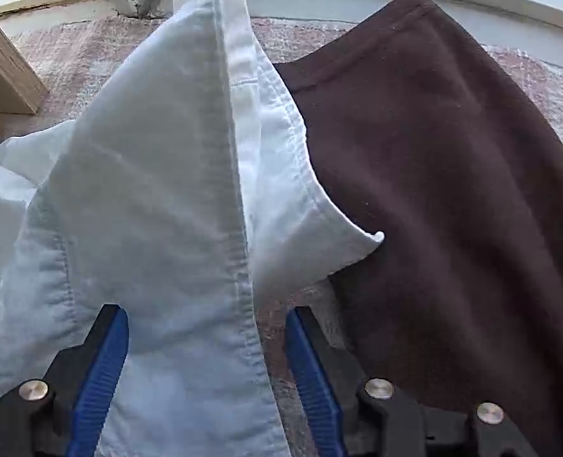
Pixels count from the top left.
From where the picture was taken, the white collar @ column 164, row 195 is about 0.105 m away.
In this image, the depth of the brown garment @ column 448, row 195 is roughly 0.135 m.
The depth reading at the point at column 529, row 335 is 0.114 m.
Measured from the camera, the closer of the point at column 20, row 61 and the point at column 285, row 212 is the point at column 285, row 212.
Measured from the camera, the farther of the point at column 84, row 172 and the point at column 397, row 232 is the point at column 397, row 232.
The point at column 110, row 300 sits 0.116 m from the camera.
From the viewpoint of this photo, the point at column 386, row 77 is 0.155 m away.
